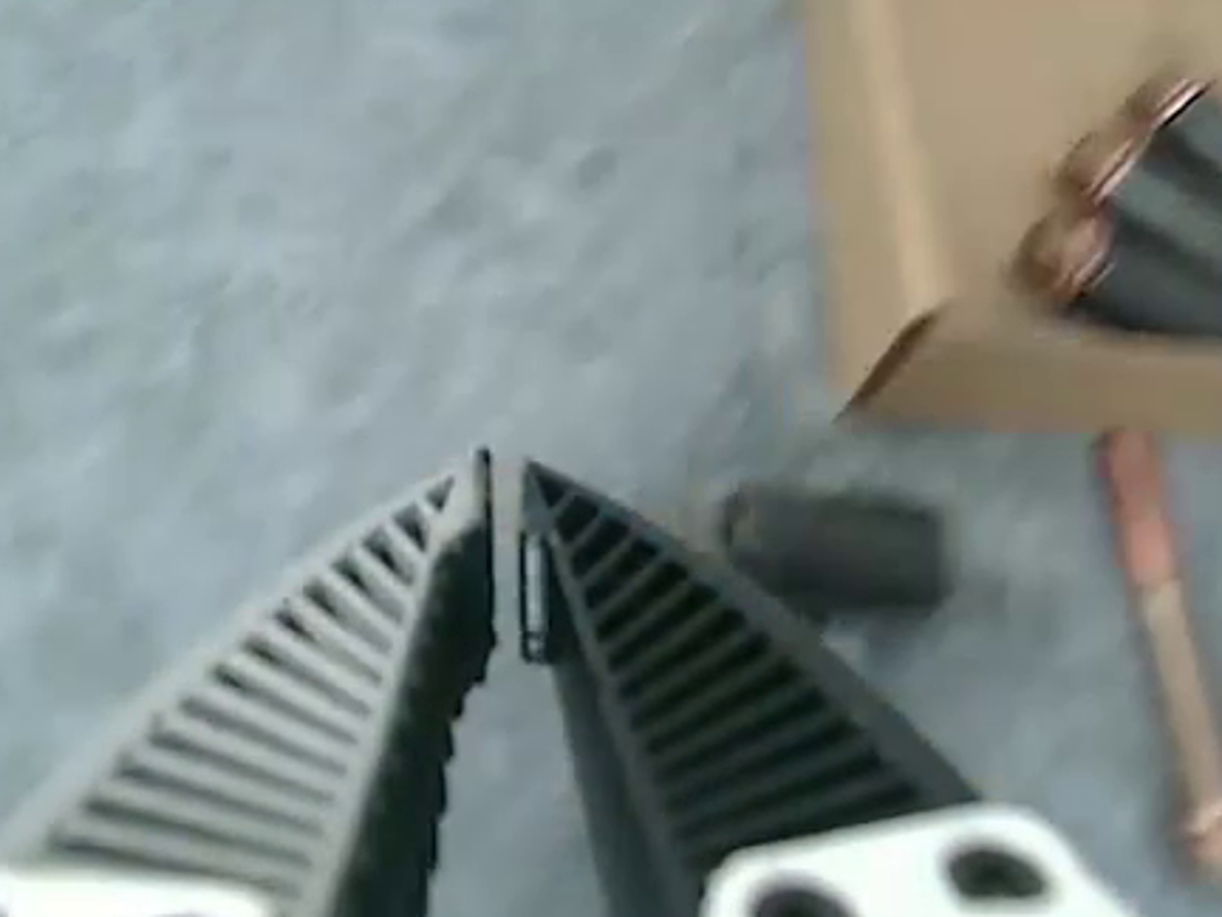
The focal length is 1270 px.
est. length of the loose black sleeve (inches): 1.2
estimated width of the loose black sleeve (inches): 0.6
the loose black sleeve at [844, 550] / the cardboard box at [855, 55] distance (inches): 3.0
